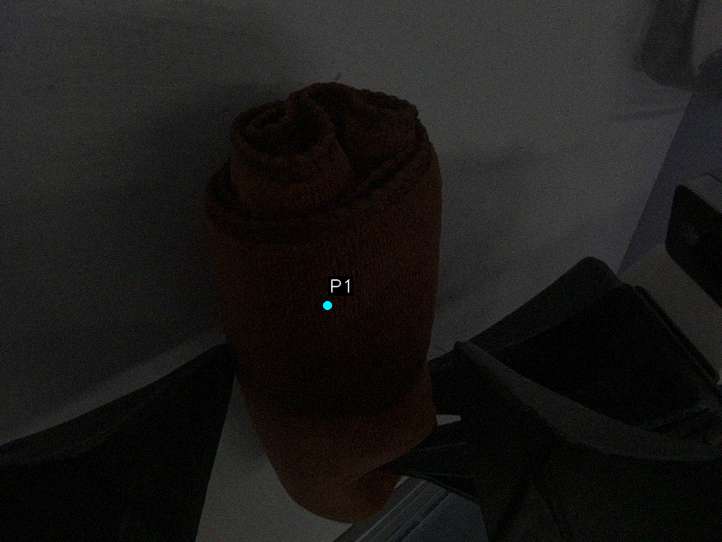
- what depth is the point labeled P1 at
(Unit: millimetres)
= 112
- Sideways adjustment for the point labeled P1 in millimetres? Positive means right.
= -2
